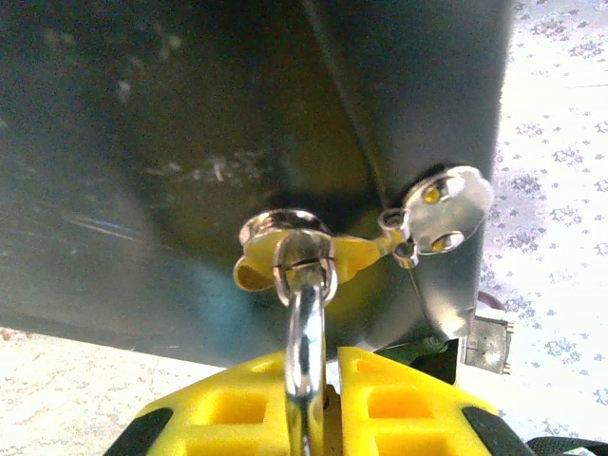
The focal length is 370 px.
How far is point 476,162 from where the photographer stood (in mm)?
62

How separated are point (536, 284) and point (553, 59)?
403 millimetres

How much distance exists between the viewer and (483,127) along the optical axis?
2.24 inches

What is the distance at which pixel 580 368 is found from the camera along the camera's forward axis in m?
0.577

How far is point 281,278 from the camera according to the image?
79 mm

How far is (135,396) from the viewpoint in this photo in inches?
7.42

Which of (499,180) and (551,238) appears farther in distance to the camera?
(499,180)

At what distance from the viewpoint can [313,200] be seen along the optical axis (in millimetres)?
69

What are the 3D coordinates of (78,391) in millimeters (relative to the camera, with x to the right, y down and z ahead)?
(-100, 71, 160)

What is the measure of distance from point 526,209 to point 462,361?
0.619m

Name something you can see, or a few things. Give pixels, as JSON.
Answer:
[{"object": "padlock", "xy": [304, 379]}, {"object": "ring", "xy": [279, 269]}]

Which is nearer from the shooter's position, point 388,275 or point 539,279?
point 388,275

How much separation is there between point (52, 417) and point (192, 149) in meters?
0.155

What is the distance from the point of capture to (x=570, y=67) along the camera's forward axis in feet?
2.195

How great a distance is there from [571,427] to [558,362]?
0.093 m

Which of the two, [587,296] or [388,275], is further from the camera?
[587,296]

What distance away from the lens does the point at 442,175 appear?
2.51 inches

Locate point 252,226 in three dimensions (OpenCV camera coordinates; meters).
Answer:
(-0.011, 0.000, 0.075)
